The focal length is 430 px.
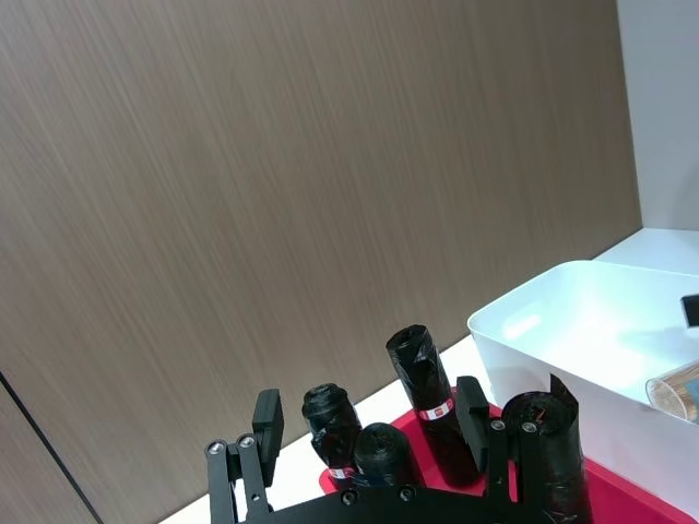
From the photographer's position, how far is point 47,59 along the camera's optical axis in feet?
1.363

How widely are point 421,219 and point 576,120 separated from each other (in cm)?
34.2

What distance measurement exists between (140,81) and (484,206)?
1.606 ft

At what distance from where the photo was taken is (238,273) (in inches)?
20.32

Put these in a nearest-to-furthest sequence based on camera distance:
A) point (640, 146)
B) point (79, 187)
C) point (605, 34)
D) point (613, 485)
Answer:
point (613, 485) < point (79, 187) < point (605, 34) < point (640, 146)

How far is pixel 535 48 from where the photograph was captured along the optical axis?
0.660m

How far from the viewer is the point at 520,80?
65.7 centimetres

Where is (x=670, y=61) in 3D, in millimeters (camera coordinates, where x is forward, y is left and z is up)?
(671, -501, 307)

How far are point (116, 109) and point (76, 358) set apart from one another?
0.265 meters

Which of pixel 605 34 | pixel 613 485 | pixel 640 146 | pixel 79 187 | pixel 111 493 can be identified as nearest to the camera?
pixel 613 485

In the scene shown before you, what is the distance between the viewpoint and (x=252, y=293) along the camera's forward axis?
1.727 feet

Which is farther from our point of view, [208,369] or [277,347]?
[277,347]

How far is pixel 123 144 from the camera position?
450 mm

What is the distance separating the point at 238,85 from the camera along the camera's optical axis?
1.614 ft

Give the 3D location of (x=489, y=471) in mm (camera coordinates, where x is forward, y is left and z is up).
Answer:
(139, -45, -70)

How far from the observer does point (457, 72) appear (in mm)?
610

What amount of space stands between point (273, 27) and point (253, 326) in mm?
357

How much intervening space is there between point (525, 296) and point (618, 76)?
48.4 centimetres

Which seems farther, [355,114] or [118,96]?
[355,114]

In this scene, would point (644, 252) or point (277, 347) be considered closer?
point (277, 347)

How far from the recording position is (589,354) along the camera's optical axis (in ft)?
1.778

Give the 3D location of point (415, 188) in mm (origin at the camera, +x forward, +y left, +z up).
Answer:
(607, -90, 96)

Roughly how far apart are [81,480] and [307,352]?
28.3 cm
